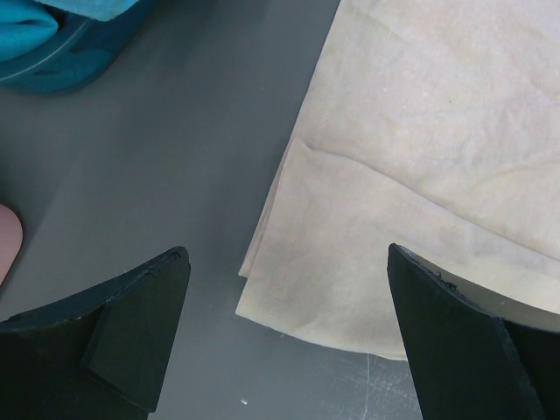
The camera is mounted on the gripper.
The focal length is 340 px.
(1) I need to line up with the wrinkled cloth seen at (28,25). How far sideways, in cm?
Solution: I'd say 13.2 centimetres to the left.
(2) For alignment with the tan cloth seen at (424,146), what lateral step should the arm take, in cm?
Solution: 9.9 centimetres to the right, roughly.
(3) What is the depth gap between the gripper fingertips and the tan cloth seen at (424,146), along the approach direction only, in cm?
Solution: 11.3 centimetres forward.
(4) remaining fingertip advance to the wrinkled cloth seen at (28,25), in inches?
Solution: Something like 3.9 inches.
